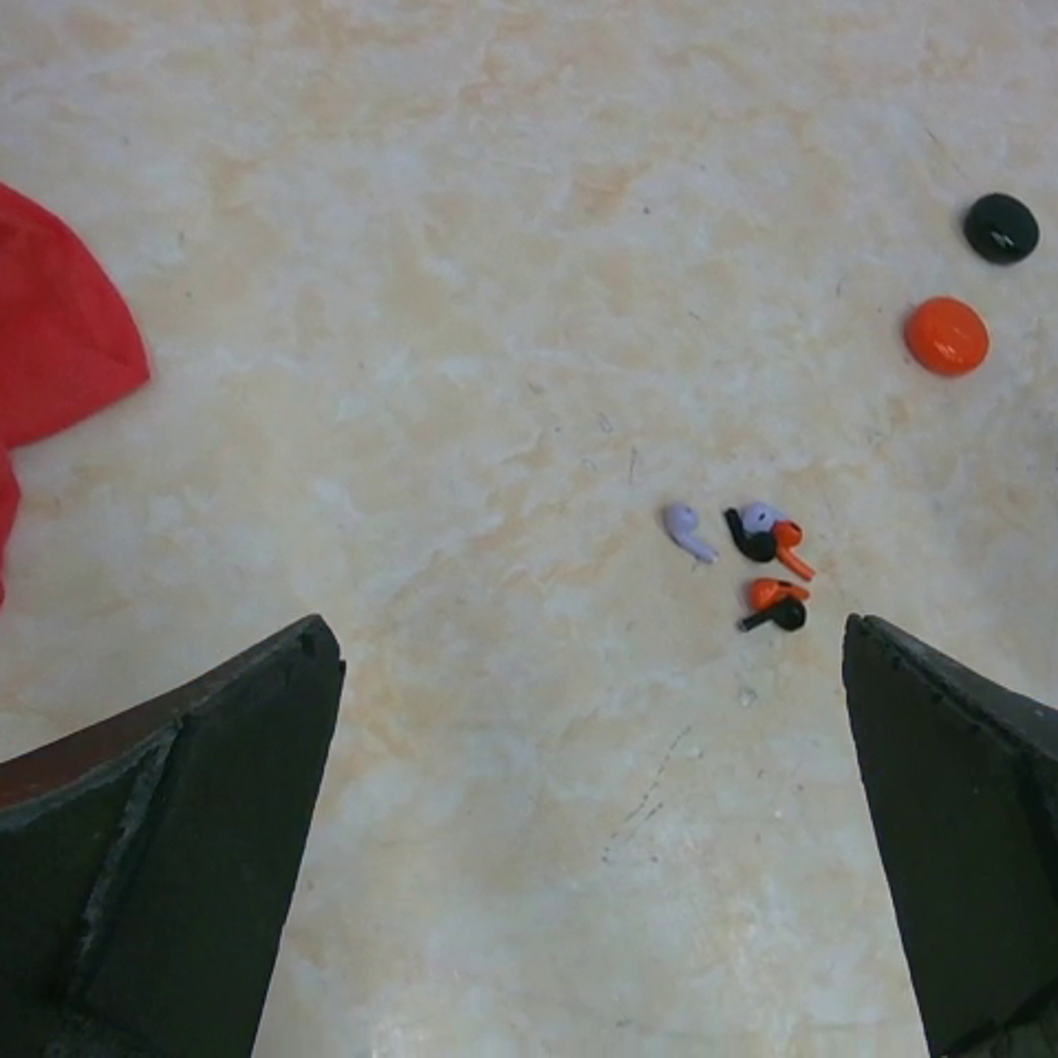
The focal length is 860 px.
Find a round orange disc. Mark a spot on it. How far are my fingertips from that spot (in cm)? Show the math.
Where the fingertips would meet: pixel (592, 641), depth: about 14.9 cm
Round orange disc: pixel (944, 331), depth: about 48.7 cm
Ahead = object depth - fingertip depth = 48.7 - 14.9 = 33.8 cm
Right of the fingertips: about 20.2 cm
Down from the fingertips: about -13.2 cm
Straight-line distance = sqrt(ahead^2 + right^2 + down^2) = sqrt(33.8^2 + 20.2^2 + (-13.2)^2) = 41.5 cm
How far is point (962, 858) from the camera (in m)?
0.101
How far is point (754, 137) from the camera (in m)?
0.536
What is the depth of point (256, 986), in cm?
11.6
